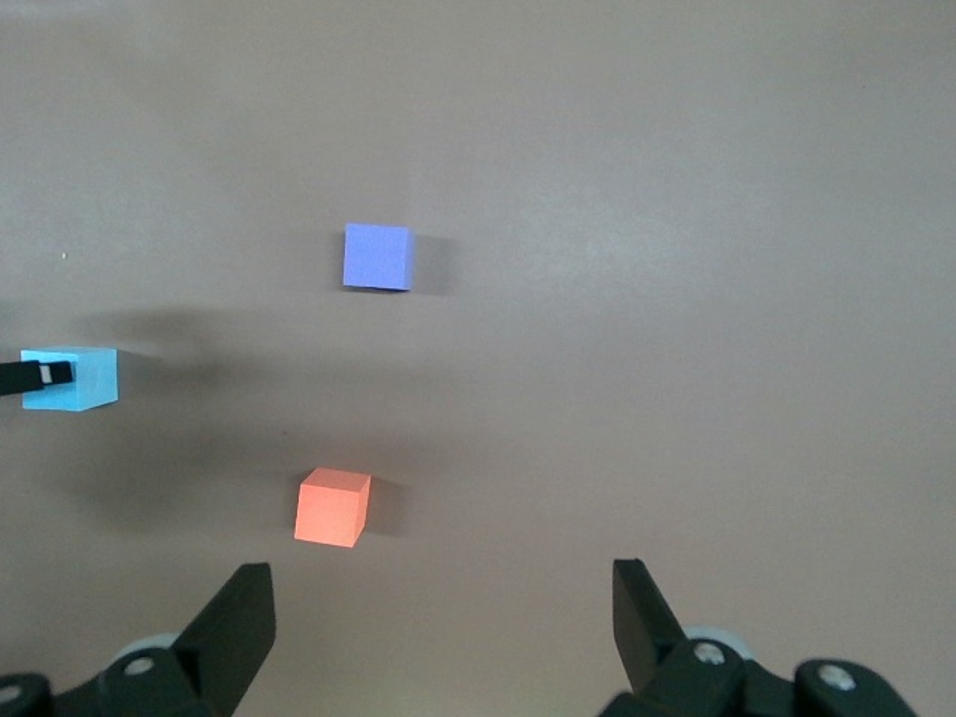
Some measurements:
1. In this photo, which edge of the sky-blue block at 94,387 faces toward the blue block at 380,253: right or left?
Right
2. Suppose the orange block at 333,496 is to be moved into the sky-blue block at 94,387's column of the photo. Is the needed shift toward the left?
Yes
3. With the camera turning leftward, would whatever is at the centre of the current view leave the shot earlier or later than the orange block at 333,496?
Earlier
